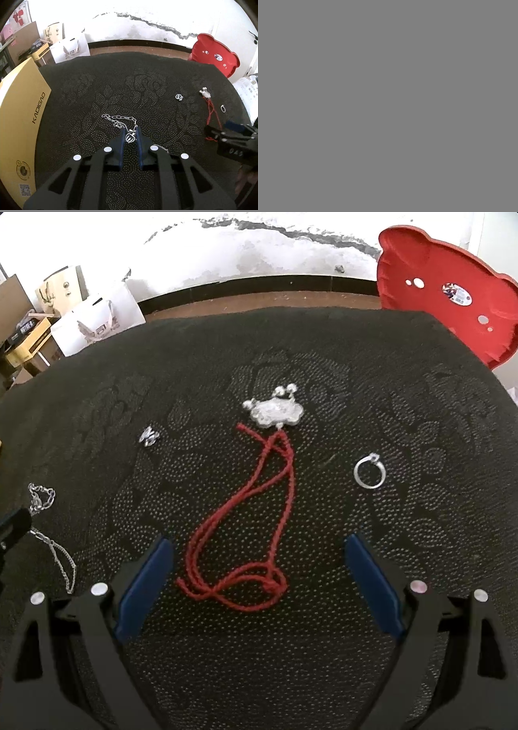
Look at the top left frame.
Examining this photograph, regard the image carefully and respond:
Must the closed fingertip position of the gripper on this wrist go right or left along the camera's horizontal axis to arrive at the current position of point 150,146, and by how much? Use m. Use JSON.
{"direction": "right", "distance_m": 0.020}

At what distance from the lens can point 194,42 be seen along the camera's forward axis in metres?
1.121

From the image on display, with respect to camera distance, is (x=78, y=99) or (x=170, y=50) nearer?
(x=78, y=99)

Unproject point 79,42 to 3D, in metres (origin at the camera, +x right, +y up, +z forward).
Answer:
(-0.551, 0.694, 0.830)

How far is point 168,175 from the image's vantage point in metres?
0.045

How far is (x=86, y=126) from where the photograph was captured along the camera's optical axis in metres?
0.153

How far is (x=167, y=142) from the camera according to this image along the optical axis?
140mm

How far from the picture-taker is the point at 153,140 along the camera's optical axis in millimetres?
142

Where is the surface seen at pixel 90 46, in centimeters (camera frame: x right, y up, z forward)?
(-57.5, 86.9, 121.1)

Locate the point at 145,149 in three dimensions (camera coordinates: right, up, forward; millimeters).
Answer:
(14, -38, 78)

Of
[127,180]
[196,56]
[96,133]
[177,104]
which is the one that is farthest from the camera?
[196,56]

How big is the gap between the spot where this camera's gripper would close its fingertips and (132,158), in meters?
0.043

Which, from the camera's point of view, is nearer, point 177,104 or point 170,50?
point 177,104

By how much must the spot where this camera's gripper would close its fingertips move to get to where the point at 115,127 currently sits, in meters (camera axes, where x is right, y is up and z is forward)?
(-0.021, 0.000, 0.024)

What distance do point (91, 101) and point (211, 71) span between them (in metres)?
0.420

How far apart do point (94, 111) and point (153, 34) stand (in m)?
1.441

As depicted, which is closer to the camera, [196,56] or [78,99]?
[78,99]

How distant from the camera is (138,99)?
0.605 ft

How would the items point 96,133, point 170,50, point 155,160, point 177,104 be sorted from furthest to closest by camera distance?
point 170,50
point 177,104
point 96,133
point 155,160

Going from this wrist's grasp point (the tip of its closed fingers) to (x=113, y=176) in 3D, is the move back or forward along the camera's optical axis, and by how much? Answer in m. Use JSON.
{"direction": "back", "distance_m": 0.019}

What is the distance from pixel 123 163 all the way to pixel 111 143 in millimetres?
61

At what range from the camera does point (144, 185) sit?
10.5cm

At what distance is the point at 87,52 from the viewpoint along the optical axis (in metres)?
1.036

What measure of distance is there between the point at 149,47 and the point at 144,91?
1380mm

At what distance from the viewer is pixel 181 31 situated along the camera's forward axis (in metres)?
1.018

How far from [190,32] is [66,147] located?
1.800 meters

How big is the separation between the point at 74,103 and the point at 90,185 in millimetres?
170
